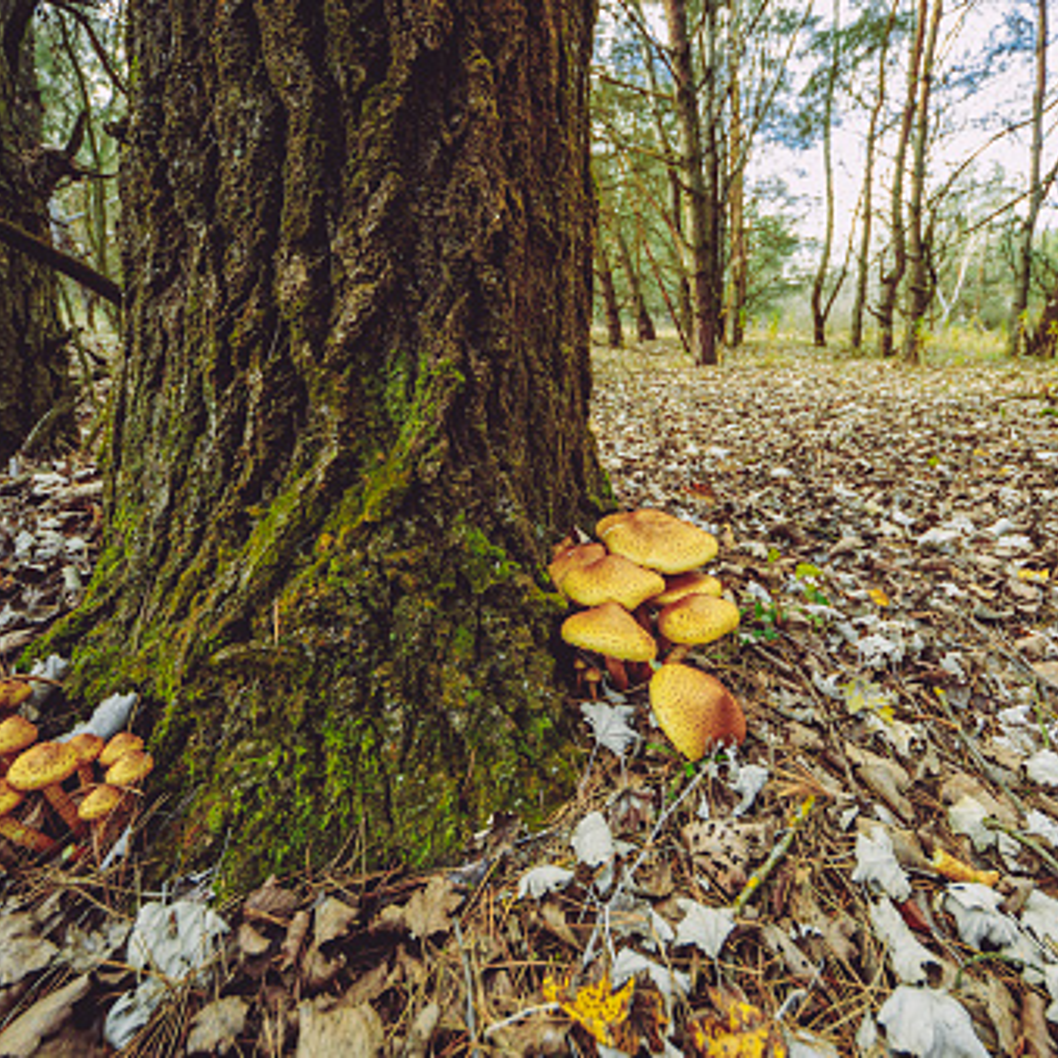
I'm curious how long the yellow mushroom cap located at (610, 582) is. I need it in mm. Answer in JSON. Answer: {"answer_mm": 75}
